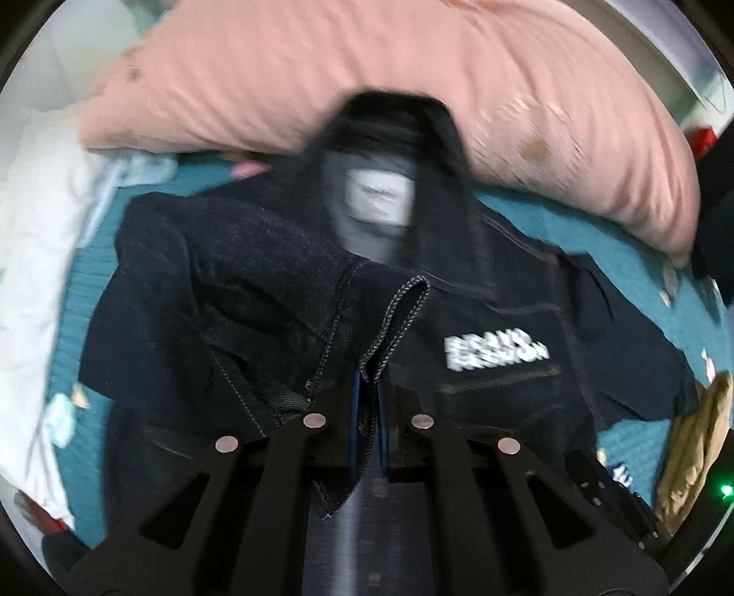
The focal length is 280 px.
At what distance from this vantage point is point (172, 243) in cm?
16.0

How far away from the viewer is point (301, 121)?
0.225 metres

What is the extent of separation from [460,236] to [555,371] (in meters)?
0.153

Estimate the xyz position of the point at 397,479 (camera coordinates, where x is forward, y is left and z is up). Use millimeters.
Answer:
(62, -8, -47)

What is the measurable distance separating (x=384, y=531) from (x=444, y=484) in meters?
0.191

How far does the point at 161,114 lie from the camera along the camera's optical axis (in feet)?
0.654

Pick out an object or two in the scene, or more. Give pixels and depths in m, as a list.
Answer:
- neck label [379,197]: 0.243 m
- dark denim jacket [528,330]: 0.222 m
- cuff [404,312]: 0.101 m
- pink pillow [367,83]: 0.193 m

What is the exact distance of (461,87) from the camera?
0.190 meters

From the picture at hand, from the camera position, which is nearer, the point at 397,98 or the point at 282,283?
the point at 282,283

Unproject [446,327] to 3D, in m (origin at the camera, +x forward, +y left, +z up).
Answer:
(0.223, -0.064, -0.025)

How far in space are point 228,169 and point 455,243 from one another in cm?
26.2

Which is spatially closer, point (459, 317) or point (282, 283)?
point (282, 283)

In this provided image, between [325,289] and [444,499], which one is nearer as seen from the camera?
[444,499]

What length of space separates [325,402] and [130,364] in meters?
0.162

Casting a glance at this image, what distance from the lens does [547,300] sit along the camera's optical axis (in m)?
0.240

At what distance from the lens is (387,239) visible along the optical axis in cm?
23.9

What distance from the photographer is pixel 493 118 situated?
0.670ft

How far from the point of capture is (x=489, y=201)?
0.297 meters
